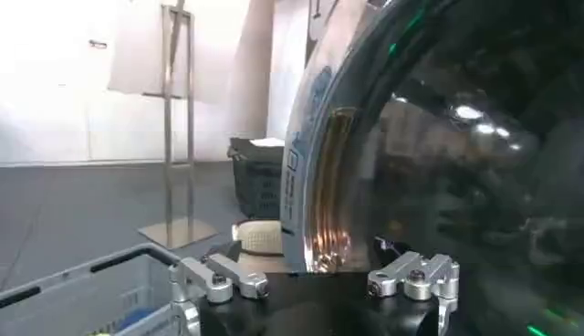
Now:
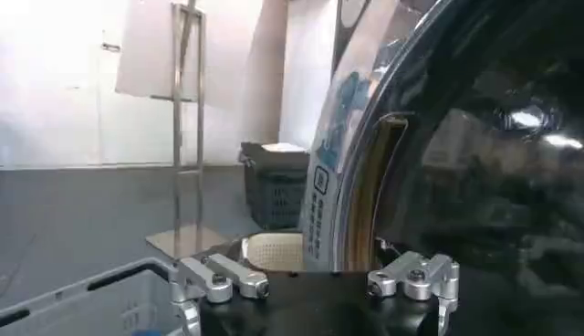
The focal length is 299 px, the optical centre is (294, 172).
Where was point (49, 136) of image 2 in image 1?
[38, 133]
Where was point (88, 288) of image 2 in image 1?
[91, 270]
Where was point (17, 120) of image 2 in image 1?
[5, 117]
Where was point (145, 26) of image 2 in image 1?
[136, 26]
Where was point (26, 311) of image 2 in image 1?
[37, 289]
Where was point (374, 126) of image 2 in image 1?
[322, 117]
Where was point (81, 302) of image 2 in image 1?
[85, 283]
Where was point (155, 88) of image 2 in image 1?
[146, 85]
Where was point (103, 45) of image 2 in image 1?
[90, 42]
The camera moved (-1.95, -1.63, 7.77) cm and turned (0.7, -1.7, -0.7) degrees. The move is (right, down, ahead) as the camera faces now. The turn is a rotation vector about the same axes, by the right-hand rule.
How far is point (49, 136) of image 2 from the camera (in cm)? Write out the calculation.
Match in image 1: (38, 133)
Lens distortion: small
With the camera's turn undone = (38, 133) rotated by (-0.7, 1.7, 0.7) degrees = (54, 135)
Parallax in x = 54 − 49 = 5 px, too small to triangulate
Depth ≈ 247.6 cm
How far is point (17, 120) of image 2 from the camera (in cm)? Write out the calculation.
Match in image 1: (5, 117)
Lens distortion: small
With the camera's turn undone = (5, 117) rotated by (-0.7, 1.7, 0.7) degrees = (23, 119)
Parallax in x = 23 − 17 = 6 px, too small to triangulate
Depth ≈ 235.2 cm
